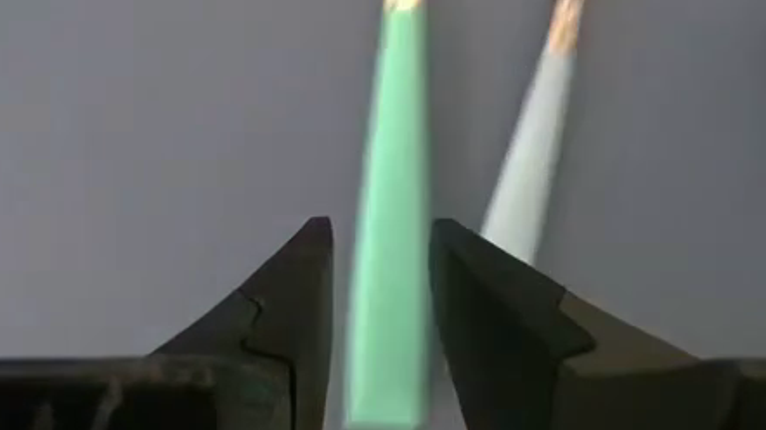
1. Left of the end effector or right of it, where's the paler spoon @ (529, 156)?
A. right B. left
A.
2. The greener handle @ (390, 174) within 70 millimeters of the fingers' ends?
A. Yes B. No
A.
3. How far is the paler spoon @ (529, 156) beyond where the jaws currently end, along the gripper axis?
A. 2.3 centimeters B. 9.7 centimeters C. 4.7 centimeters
C.
